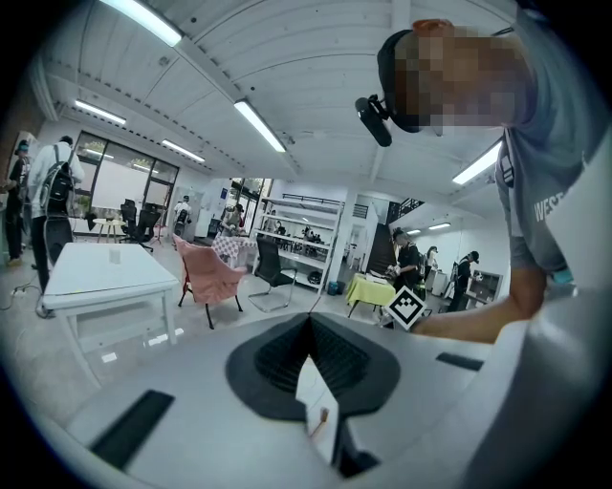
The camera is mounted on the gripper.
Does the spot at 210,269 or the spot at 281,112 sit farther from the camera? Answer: That would be the spot at 281,112.
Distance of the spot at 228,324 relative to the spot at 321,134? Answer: The distance is about 8.2 ft.
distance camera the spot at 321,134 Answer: Close to 5.3 ft.
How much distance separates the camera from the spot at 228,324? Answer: Approximately 4.2 ft.
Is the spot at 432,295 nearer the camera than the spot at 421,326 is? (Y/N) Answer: N
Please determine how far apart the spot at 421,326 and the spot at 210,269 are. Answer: That's roughly 4.4 ft.
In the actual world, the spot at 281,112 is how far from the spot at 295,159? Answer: Around 4.5 ft, point to point.
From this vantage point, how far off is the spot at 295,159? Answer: It's 9.7 ft away.
